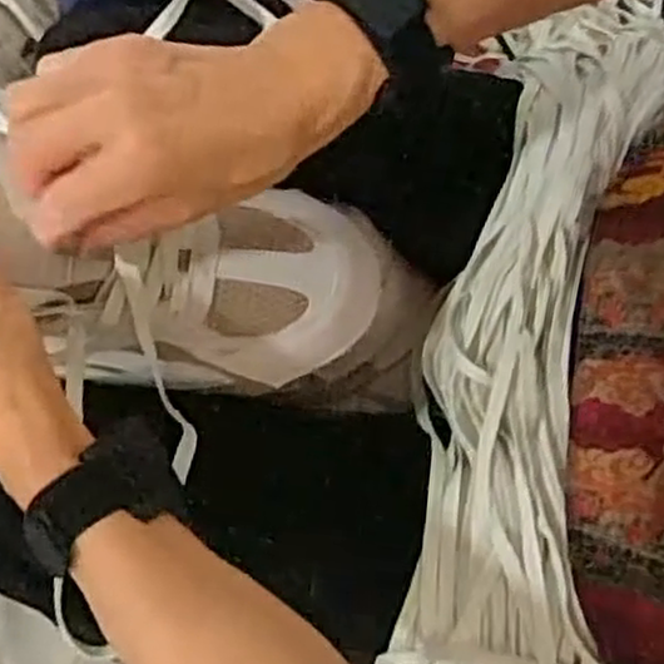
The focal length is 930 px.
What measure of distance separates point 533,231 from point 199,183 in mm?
167

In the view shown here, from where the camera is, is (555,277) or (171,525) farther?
(555,277)

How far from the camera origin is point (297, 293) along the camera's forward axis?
44.6 cm

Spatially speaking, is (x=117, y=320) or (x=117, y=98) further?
(x=117, y=320)

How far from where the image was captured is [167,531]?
34.2 cm

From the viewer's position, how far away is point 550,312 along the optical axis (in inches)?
17.64

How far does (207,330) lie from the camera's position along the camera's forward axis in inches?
17.36

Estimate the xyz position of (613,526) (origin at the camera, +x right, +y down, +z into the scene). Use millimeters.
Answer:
(115, 80, 377)

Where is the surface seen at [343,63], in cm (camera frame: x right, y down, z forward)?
(0.5, -10.2, 35.9)

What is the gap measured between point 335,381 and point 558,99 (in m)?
0.186

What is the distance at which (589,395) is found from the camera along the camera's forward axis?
0.415 meters

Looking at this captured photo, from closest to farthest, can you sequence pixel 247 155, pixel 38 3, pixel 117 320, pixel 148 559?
pixel 148 559, pixel 247 155, pixel 117 320, pixel 38 3

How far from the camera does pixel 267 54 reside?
364 mm

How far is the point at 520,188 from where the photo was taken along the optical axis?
457mm

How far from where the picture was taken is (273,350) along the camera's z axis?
453 mm

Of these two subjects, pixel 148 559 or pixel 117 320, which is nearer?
pixel 148 559

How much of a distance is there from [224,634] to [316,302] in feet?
0.594

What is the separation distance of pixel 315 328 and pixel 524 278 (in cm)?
10.3

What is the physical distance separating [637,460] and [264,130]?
0.665ft

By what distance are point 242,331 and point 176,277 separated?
0.040 metres

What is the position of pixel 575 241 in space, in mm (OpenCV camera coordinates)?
(116, -43, 443)

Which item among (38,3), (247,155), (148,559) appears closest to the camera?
(148,559)

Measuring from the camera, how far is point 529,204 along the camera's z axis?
44.6 centimetres
